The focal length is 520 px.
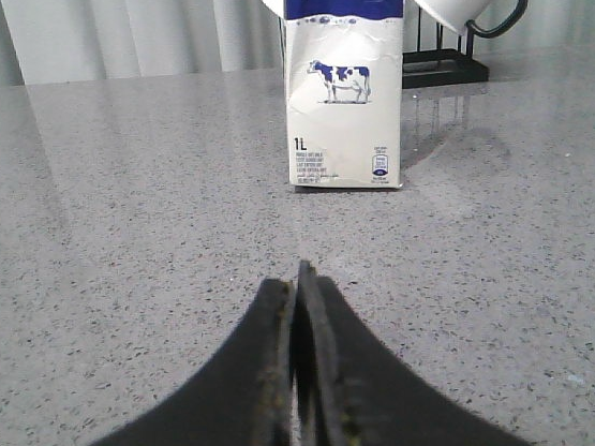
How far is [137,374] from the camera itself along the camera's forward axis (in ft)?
0.725

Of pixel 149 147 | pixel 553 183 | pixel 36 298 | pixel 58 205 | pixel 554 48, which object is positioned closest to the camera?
pixel 36 298

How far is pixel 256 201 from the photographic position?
35.8 cm

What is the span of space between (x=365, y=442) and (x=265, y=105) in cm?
53.2

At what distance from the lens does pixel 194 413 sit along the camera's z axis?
0.067 m

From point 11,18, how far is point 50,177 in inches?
16.73

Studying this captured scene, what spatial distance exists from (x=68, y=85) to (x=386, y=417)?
78.1 cm

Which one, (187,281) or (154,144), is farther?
(154,144)

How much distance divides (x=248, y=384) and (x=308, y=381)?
0.027 metres

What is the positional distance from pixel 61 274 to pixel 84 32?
1.836 feet

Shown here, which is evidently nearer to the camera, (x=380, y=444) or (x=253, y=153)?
(x=380, y=444)

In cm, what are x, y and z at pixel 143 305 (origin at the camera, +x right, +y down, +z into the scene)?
(-7.6, 4.0, 26.3)

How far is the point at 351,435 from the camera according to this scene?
0.214 feet

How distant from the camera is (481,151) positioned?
0.404 metres

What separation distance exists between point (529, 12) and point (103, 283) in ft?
2.299

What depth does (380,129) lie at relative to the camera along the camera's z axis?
0.331 m

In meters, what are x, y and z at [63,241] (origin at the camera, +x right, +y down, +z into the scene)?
(-0.145, 0.011, 0.328)

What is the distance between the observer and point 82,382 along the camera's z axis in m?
0.220

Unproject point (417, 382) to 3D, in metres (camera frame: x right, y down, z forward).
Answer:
(0.017, 0.023, 0.077)

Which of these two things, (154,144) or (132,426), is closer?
(132,426)

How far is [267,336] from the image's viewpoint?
0.091 metres

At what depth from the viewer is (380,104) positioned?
0.323 m

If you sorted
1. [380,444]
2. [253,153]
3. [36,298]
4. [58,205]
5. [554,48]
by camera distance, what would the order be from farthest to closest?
[554,48]
[253,153]
[58,205]
[36,298]
[380,444]
